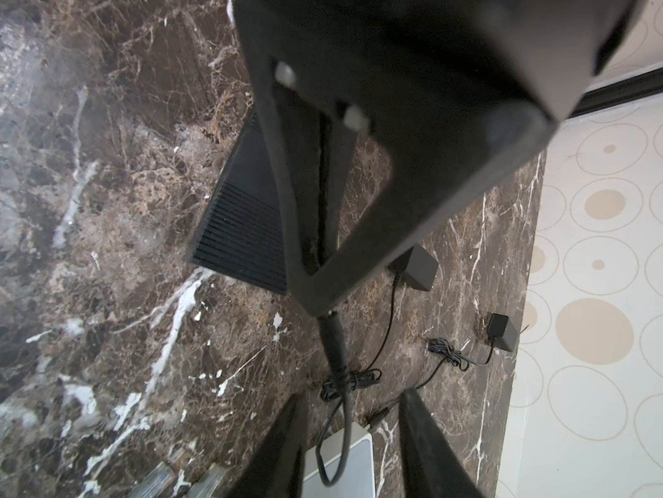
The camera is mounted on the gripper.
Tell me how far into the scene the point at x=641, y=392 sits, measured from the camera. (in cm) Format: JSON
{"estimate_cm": 38.6}
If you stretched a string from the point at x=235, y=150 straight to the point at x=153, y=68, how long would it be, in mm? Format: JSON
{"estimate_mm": 65}
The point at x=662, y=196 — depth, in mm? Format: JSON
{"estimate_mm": 427}
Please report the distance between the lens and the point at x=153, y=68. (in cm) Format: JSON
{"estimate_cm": 18.1}
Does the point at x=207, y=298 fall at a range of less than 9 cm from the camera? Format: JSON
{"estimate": false}
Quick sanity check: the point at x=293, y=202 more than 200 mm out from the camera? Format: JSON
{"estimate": false}
